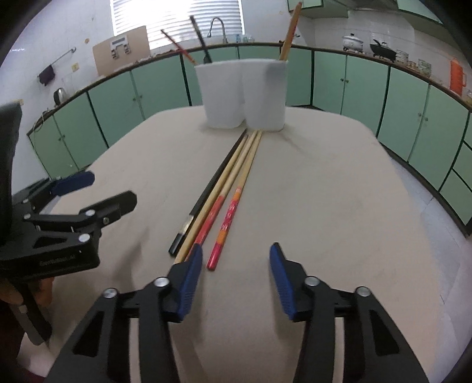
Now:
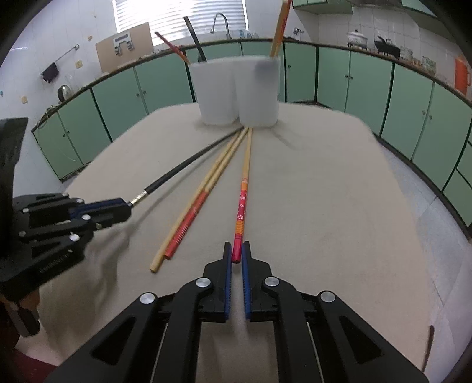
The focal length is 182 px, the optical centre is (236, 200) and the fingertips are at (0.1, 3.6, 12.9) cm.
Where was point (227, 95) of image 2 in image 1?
[234, 98]
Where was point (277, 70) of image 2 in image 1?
[285, 74]
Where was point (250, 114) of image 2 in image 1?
[257, 117]
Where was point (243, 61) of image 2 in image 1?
[252, 64]
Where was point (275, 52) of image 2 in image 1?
[285, 56]
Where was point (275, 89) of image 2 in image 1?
[283, 92]
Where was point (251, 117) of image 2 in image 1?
[259, 121]
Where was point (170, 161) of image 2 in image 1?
[177, 165]
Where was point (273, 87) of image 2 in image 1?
[282, 90]
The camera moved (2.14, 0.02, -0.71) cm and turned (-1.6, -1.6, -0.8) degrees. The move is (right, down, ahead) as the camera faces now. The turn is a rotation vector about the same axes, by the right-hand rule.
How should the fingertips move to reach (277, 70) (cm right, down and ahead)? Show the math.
Match in image 1: (285, 74)
Lens distortion: too large to triangulate
Depth by eye ≈ 21.5 cm
Right of the camera ≈ 6.1 cm
Down from the camera ≈ -19.4 cm
Offset = (right, down, depth) - fingertips = (6.1, -19.4, 21.5) - (0.1, 3.6, 12.9) = (6.0, -23.0, 8.6) cm
Between the fingers? no
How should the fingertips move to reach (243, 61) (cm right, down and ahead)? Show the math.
Match in image 1: (252, 64)
Lens distortion: too large to triangulate
Depth by eye ≈ 20.5 cm
Right of the camera ≈ 1.1 cm
Down from the camera ≈ -20.0 cm
Offset = (right, down, depth) - fingertips = (1.1, -20.0, 20.5) - (0.1, 3.6, 12.9) = (1.0, -23.6, 7.6) cm
Between the fingers? no
